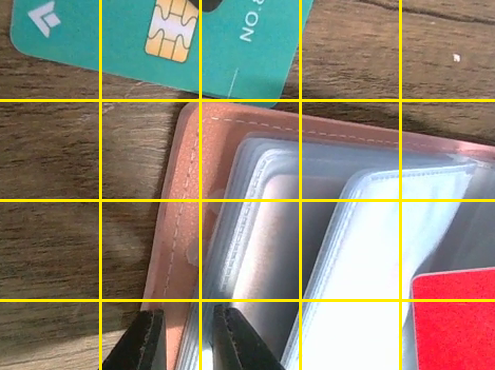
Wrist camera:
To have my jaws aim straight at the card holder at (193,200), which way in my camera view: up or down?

Up.

